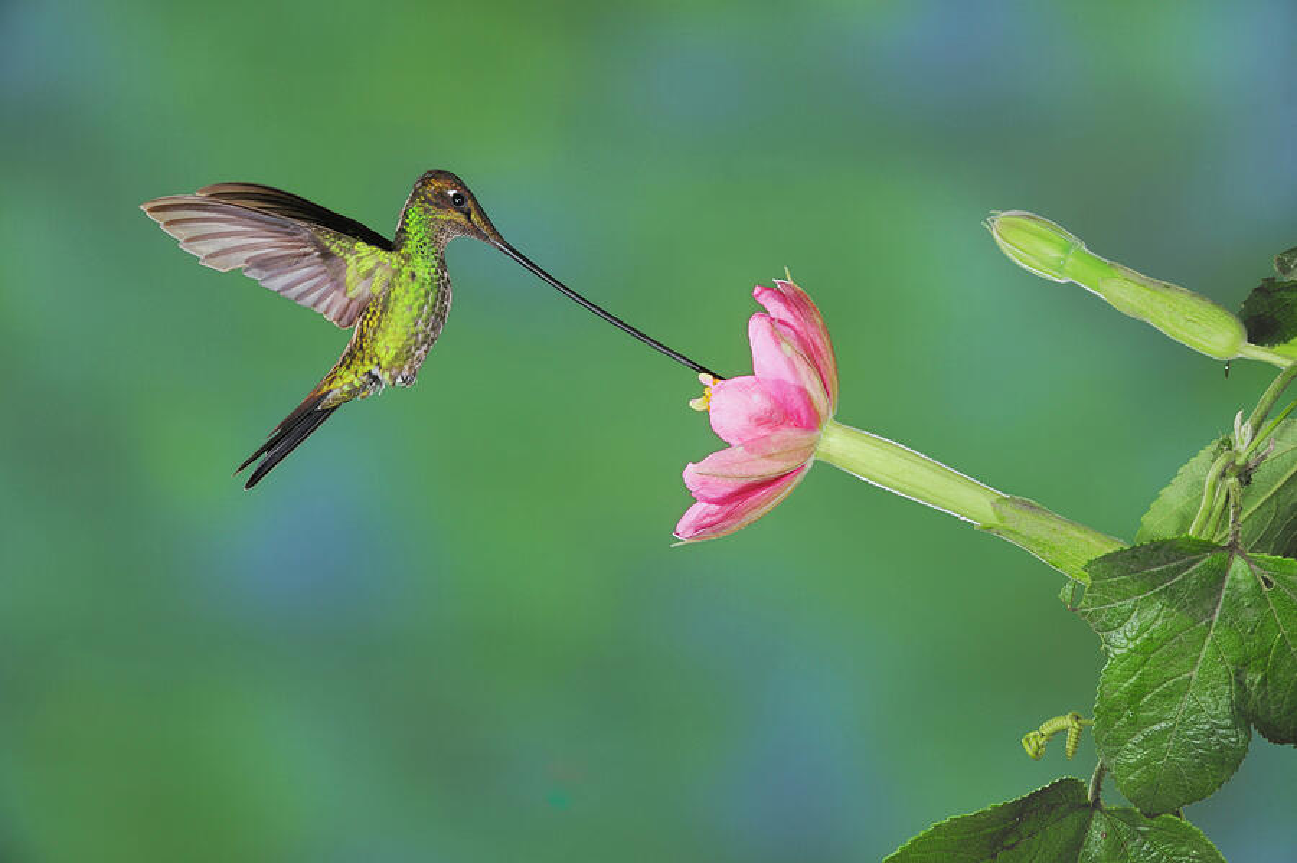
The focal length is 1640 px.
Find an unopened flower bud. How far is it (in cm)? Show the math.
Location: (1119, 284)
Edges: (986, 221), (1242, 345)
Apparent size = √((1242 - 986)² + (345 - 221)²) = 284 px
Real size ≈ 9.7 cm
Distance from the camera = focal length · real size / apparent size = 1640 · 9.7 / 284 = 56.0 cm
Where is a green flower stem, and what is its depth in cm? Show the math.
Location: (966, 497)
Edges: (822, 437), (1119, 549)
Apparent size = √((1119 - 822)² + (549 - 437)²) = 317 px
Real size ≈ 10.6 cm
Distance from the camera = focal length · real size / apparent size = 1640 · 10.6 / 317 = 54.8 cm
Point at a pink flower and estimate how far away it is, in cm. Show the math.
Location: (764, 415)
Edges: (715, 536), (810, 300)
Apparent size = √((810 - 715)² + (536 - 300)²) = 254 px
Real size ≈ 8.8 cm
Distance from the camera = focal length · real size / apparent size = 1640 · 8.8 / 254 = 56.8 cm
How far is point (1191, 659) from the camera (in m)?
0.52
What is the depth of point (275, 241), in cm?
83.2
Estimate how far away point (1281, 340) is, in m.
0.55
